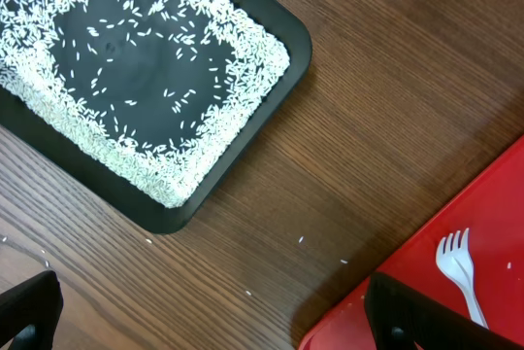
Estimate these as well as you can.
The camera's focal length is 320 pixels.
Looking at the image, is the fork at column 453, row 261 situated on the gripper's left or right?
right
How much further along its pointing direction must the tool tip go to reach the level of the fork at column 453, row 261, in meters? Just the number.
0.137
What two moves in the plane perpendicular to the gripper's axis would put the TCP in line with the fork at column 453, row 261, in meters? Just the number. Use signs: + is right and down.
[0.204, 0.110]
